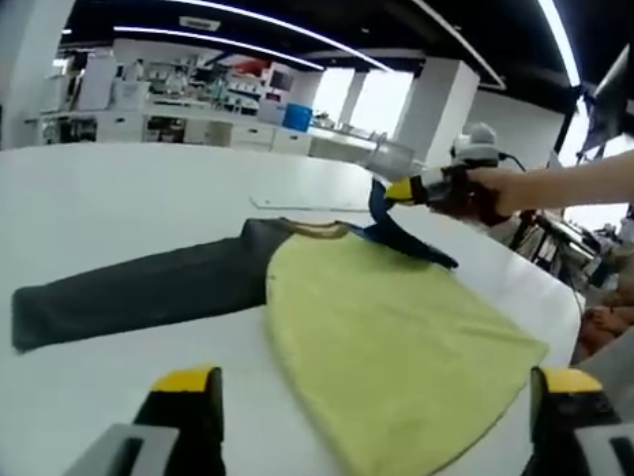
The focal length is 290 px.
(1) farther from camera: point <228, 86> or point <570, 56>?
Solution: point <228, 86>
(2) farther from camera: point <569, 351> or point <348, 4>?
Solution: point <348, 4>
(3) farther from camera: point <190, 318> or point <145, 210>?
Solution: point <145, 210>
(4) How far is point <458, 111> from me, looking through this camera, in feet? A rough figure will do.
Solution: 13
(5) Point <458, 111> to point <190, 318>, how far, in feet? A rough figure will do.
Solution: 17
(6) In the actual world, point <228, 86> is how far from point <145, 210>, in feet? A rough figure will do.
Solution: 20
(7) distance point <348, 4> and point <569, 351>
(Unit: feet) A rough figure will do.
Solution: 15
